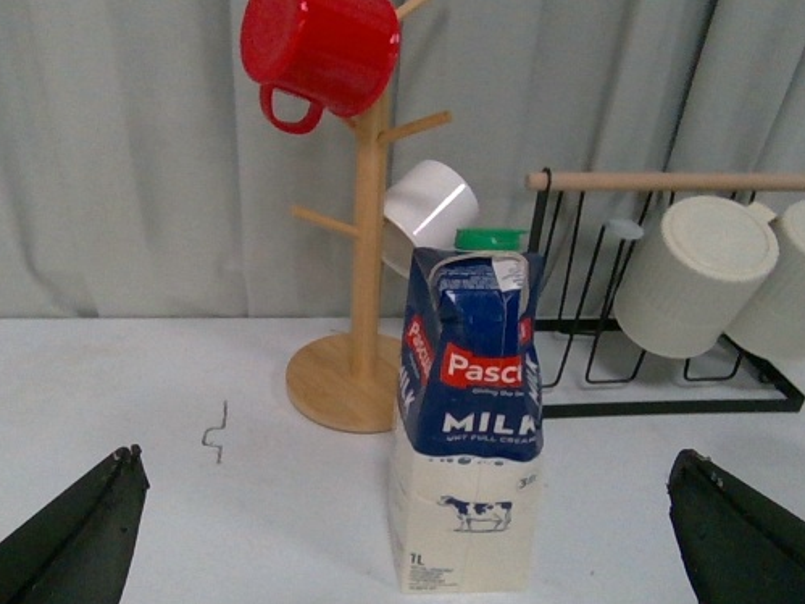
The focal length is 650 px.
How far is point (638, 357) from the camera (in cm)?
55.6
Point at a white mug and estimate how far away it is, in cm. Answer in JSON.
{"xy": [429, 202], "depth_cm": 46.4}
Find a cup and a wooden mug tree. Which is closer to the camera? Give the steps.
Cup: at (320, 41), depth ≈ 34.0 cm
Wooden mug tree: at (341, 380), depth ≈ 52.0 cm
Comparison: 34.0 < 52.0
Closer to the camera: cup
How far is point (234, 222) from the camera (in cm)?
54.9
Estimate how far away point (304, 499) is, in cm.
42.9
